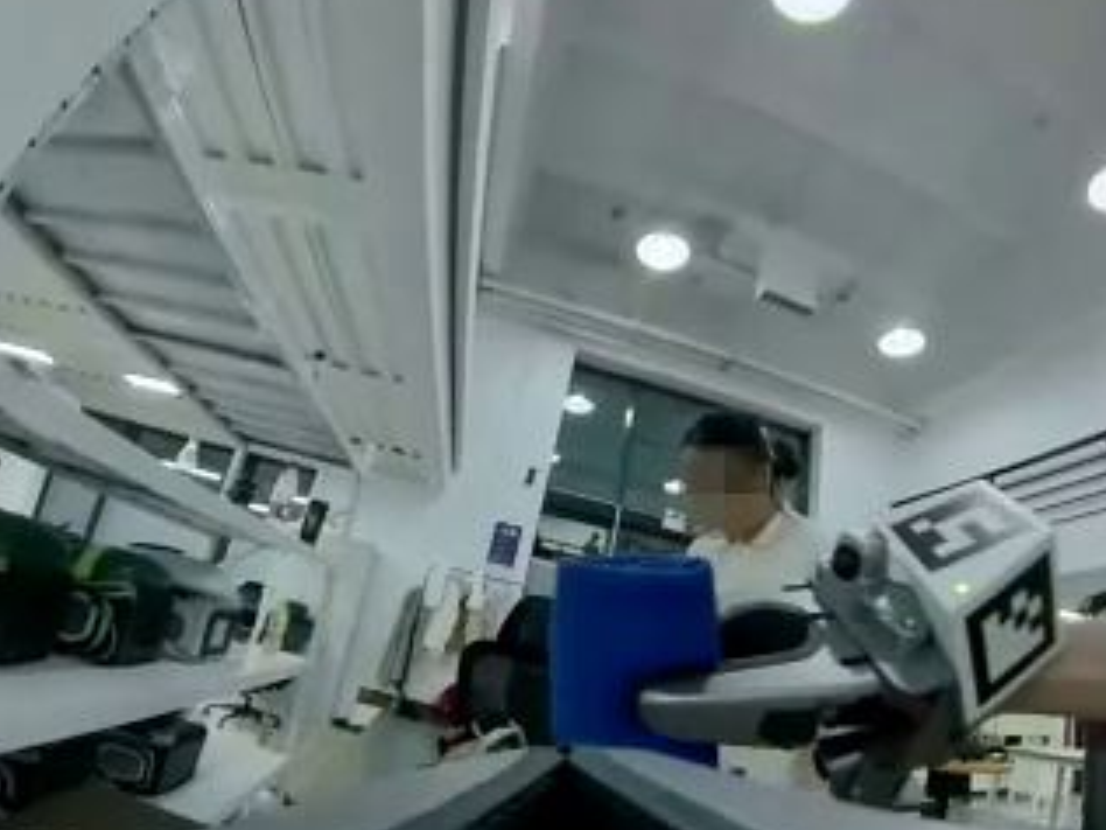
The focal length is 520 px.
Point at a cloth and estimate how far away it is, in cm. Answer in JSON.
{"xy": [631, 653], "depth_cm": 21.3}
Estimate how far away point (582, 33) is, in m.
3.753
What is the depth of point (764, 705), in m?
0.192
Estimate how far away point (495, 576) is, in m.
5.434
